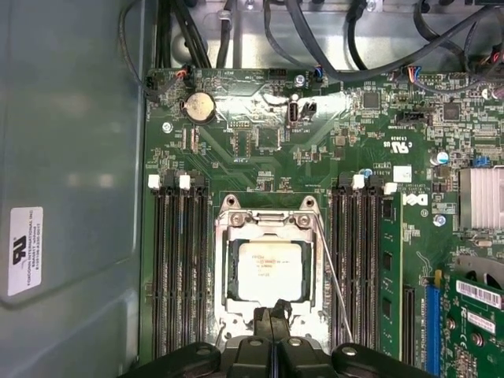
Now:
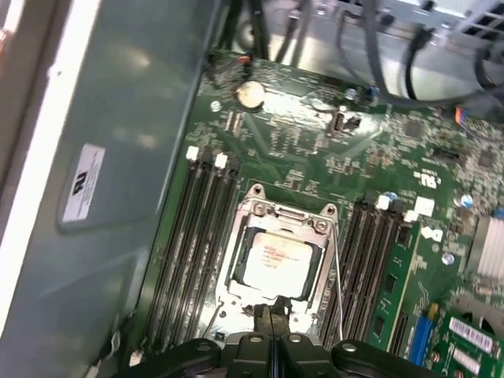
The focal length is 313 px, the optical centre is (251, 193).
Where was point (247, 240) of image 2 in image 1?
[233, 254]
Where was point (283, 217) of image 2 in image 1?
[263, 222]
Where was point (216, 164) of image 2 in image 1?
[181, 186]
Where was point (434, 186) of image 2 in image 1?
[406, 151]
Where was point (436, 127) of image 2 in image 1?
[394, 91]
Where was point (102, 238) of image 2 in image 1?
[71, 296]
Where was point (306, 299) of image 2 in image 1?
[308, 299]
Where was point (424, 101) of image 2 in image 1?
[375, 69]
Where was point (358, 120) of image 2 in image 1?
[313, 104]
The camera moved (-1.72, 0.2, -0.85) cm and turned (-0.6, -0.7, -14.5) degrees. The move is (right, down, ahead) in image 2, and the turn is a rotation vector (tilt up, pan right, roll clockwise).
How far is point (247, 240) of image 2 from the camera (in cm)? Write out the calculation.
Same point in image 1: (233, 254)
Lens distortion: small
Corrected for the turn = (233, 254) rotated by (0.6, 0.7, 14.5) degrees = (223, 245)
Disparity in x = 223 − 247 = -24 px
Pixels from centre = 223 − 251 = -28 px
Depth = (focal length × move right − pixels from centre × move ahead) ÷ disparity = (313 × (-1.72) − (-28) × (-0.85)) ÷ (-24) = (-538.36 − 23.8) ÷ (-24) = -562.16 ÷ (-24) = 23.4 cm
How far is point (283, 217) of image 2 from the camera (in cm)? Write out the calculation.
Same point in image 1: (263, 222)
Lens distortion: small
Corrected for the turn = (263, 222) rotated by (0.6, 0.7, 14.5) degrees = (260, 221)
Disparity in x = 260 − 283 = -23 px
Pixels from centre = 260 − 251 = 9 px
Depth = (focal length × move right − pixels from centre × move ahead) ÷ disparity = (313 × (-1.72) − 9 × (-0.85)) ÷ (-23) = (-538.36 − (-7.65)) ÷ (-23) = -530.71 ÷ (-23) = 23.1 cm
